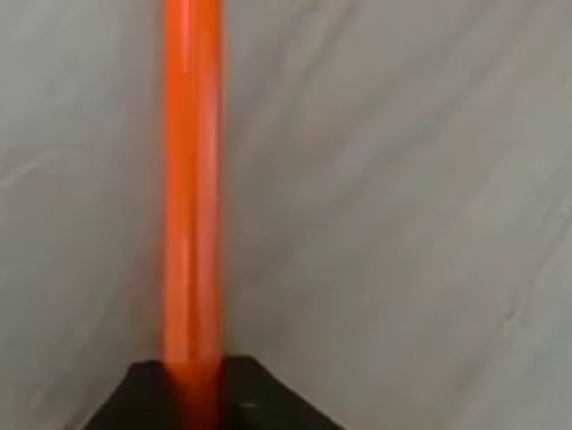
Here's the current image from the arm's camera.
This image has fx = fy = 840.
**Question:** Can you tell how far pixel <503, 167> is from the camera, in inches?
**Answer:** It's about 4.1 inches away.

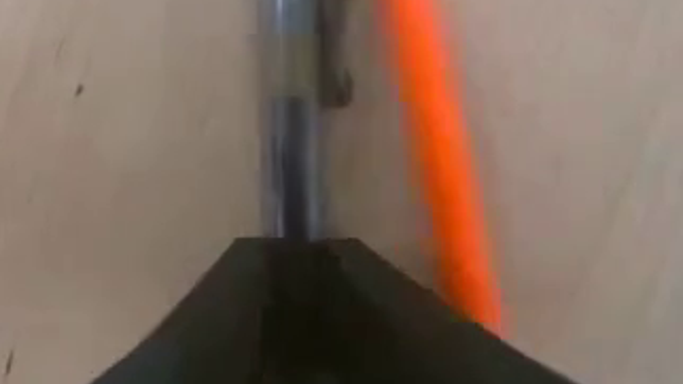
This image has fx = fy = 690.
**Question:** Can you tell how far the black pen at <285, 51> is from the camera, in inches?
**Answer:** It's about 3.6 inches away.

